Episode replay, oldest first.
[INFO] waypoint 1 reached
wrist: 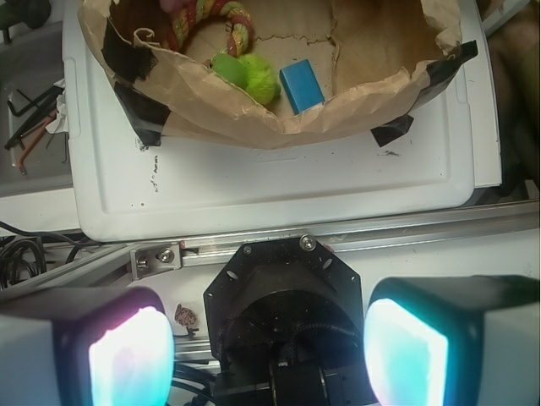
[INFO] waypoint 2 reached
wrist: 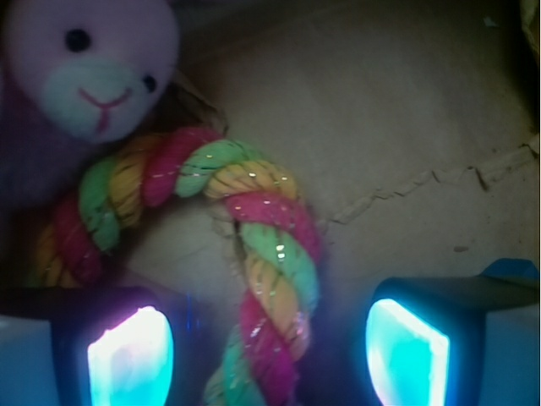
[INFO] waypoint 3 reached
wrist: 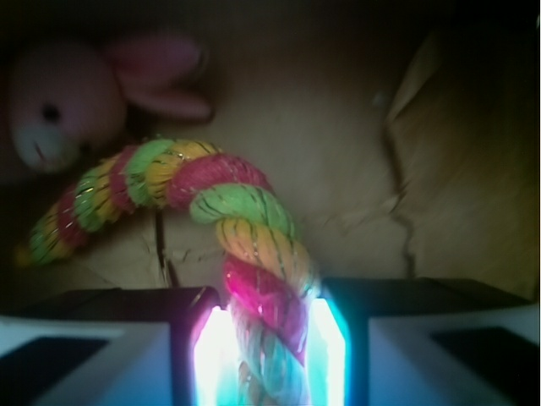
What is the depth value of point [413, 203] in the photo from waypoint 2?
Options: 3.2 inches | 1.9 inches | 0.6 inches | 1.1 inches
3.2 inches
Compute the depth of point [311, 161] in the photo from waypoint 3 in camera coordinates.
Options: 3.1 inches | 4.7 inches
4.7 inches
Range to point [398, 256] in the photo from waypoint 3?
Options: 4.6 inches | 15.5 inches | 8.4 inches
4.6 inches
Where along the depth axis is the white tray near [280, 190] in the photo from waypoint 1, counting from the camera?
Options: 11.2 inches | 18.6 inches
11.2 inches
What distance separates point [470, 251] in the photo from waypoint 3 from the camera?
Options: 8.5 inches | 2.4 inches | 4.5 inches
4.5 inches
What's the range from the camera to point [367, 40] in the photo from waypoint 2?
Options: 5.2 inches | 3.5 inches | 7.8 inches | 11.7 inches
3.5 inches
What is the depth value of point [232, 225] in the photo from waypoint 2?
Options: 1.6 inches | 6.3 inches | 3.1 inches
3.1 inches
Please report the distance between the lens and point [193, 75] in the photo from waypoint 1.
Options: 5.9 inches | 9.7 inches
5.9 inches
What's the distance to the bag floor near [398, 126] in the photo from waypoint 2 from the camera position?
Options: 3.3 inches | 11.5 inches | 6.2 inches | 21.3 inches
3.3 inches
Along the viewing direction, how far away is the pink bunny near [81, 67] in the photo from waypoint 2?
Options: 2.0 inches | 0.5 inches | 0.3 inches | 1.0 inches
2.0 inches
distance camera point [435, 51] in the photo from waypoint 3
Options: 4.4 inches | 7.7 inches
4.4 inches
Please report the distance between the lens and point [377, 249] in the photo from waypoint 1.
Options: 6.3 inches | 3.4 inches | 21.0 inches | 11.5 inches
11.5 inches
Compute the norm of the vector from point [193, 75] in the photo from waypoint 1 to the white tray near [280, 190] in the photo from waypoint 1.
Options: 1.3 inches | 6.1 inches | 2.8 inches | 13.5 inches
6.1 inches
